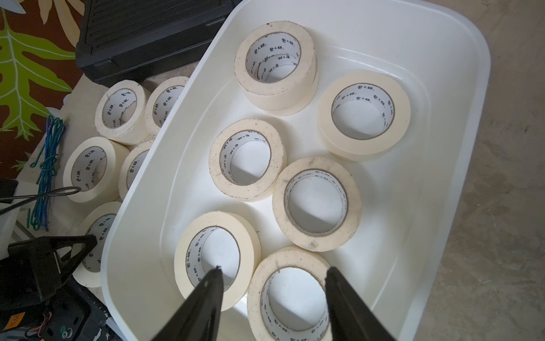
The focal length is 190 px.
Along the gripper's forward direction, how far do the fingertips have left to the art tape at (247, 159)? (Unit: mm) Around 229 mm
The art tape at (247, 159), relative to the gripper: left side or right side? Left
